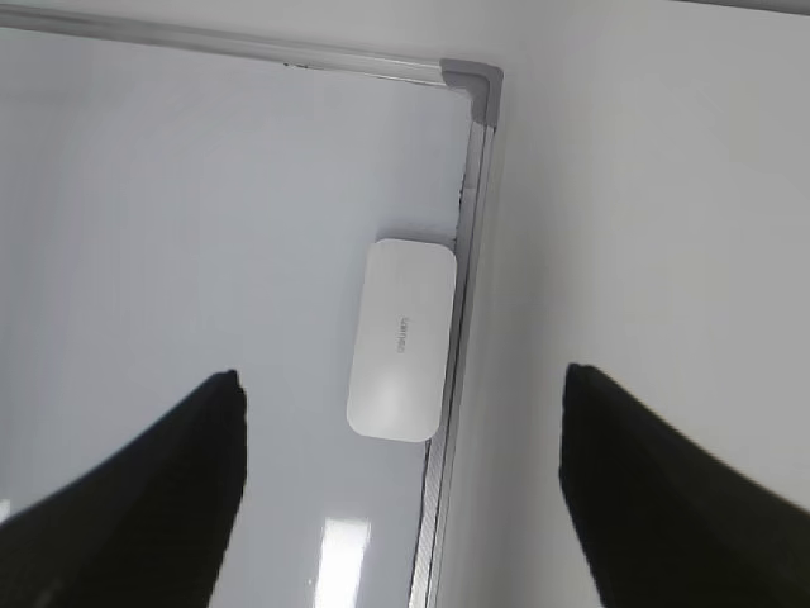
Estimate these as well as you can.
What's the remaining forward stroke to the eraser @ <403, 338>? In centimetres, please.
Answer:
26.4
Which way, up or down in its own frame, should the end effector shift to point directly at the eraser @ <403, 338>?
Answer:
down
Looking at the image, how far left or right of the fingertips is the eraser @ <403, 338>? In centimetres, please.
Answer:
0.5 right
